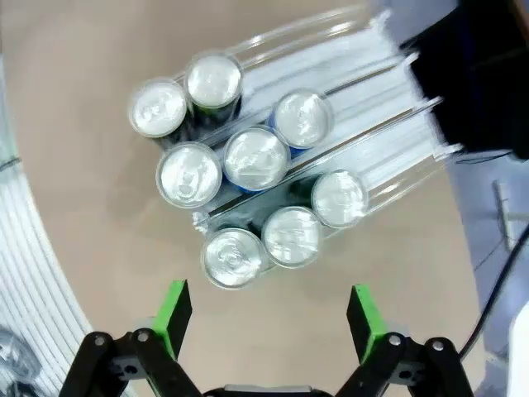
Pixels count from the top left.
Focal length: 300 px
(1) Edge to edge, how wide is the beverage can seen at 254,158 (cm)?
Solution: 5.6
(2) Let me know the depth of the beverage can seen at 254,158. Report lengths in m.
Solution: 0.234
